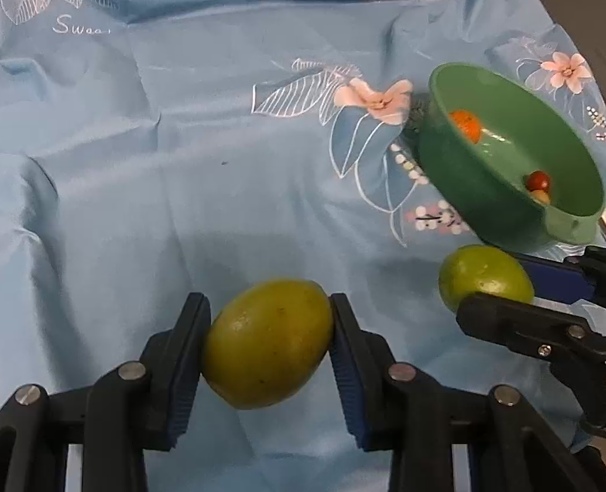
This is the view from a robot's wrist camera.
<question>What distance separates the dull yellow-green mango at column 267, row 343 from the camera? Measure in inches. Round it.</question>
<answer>The camera is 4 inches from the dull yellow-green mango at column 267, row 343.</answer>
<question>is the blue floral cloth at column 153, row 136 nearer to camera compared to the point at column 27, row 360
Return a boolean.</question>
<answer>False</answer>
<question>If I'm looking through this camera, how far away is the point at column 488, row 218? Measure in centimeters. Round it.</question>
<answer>I'd estimate 23 centimeters.</answer>
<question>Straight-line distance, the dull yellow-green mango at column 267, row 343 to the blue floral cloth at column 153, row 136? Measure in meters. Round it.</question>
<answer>Somewhere around 0.22 meters.</answer>
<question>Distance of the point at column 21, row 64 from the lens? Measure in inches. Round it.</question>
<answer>I'd say 11 inches.</answer>
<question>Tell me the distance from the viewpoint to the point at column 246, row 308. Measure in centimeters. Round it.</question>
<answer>Around 10 centimeters.</answer>
